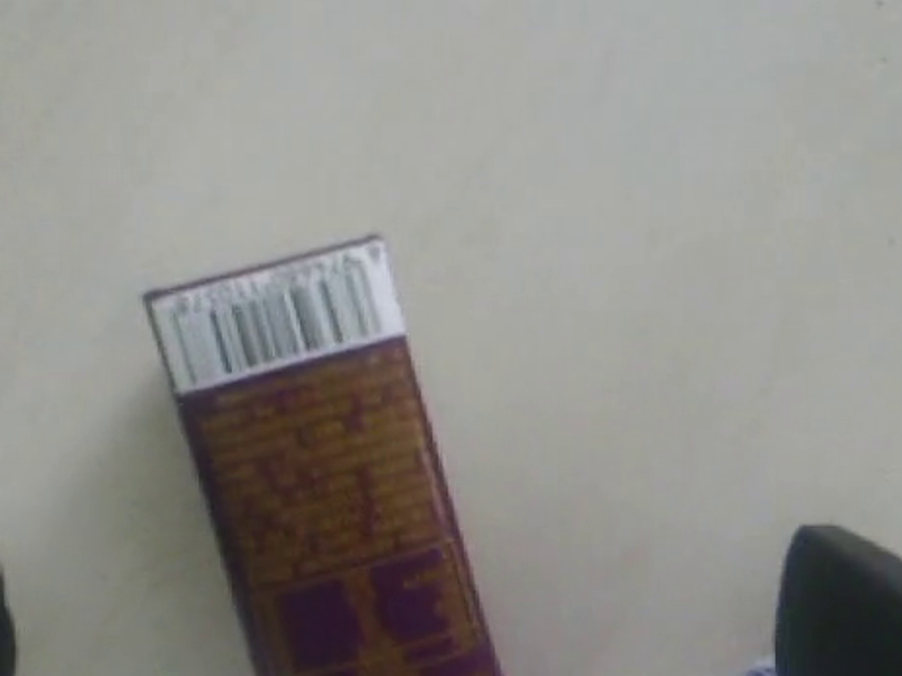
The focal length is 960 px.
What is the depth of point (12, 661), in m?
0.120
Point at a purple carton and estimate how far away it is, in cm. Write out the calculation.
Position in the image: (287, 353)
Edge pixels: (240, 617), (463, 556)
Size in pixels = sqrt((463 - 240)**2 + (617 - 556)**2) = 231 px
Physical size ~ 3.0 cm
Distance = focal length * physical size / size in pixels = 960 * 3.0 / 231 = 12.5 cm
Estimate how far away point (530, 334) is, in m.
0.172
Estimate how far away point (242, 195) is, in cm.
16.9
